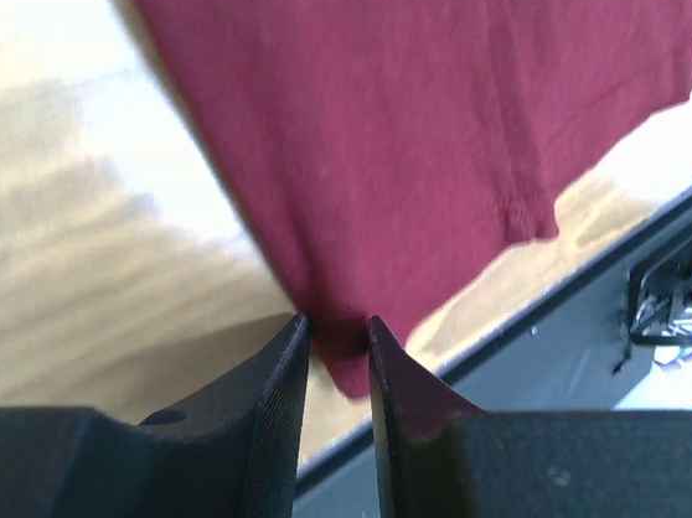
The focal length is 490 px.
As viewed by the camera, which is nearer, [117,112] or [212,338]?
[117,112]

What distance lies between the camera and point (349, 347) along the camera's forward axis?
16.1 centimetres

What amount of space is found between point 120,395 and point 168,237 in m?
0.043

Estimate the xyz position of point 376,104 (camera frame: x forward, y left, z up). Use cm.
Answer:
(14.3, -0.9, 4.5)

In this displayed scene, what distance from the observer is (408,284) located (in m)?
0.171

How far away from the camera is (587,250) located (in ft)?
0.830

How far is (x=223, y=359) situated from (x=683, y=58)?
250 millimetres

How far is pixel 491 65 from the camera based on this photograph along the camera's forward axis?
0.536 feet

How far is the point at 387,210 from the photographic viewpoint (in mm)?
157

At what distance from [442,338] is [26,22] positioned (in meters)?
0.166

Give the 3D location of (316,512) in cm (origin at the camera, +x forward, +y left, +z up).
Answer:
(18.4, 1.1, -9.7)

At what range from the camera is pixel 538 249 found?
22.4 centimetres

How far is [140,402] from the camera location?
0.128 m

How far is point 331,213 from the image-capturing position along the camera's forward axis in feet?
0.456

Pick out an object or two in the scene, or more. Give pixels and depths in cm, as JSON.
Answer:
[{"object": "t-shirt", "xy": [427, 112], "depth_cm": 15.6}]

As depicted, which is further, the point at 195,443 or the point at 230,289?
the point at 230,289

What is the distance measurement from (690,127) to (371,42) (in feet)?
0.809

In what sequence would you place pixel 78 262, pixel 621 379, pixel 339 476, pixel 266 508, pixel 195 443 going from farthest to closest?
1. pixel 621 379
2. pixel 339 476
3. pixel 78 262
4. pixel 266 508
5. pixel 195 443
